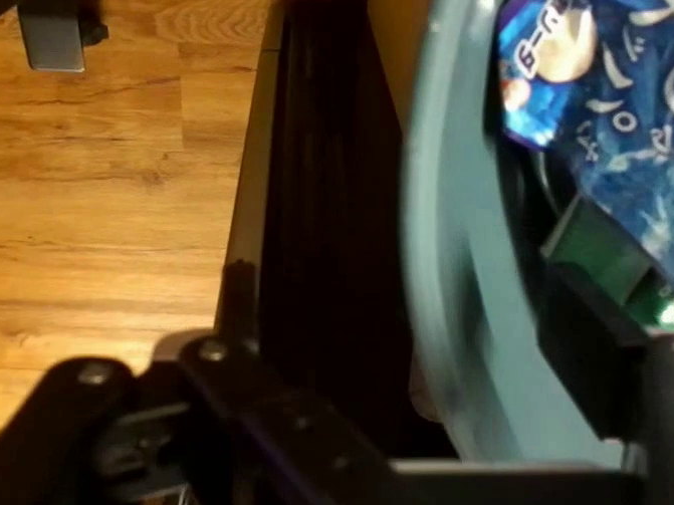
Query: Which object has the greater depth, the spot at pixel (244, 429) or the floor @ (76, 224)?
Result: The floor @ (76, 224) sits farther back.
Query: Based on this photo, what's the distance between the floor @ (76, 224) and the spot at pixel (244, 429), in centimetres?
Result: It comes to 125.0 cm.
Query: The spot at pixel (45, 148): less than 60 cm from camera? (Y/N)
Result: N.
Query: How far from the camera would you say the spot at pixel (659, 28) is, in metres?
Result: 0.168 m or so.
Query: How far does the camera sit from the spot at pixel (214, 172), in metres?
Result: The spot at pixel (214, 172) sits about 1.226 m away.
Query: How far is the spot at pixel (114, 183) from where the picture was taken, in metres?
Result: It's 1.224 m away.
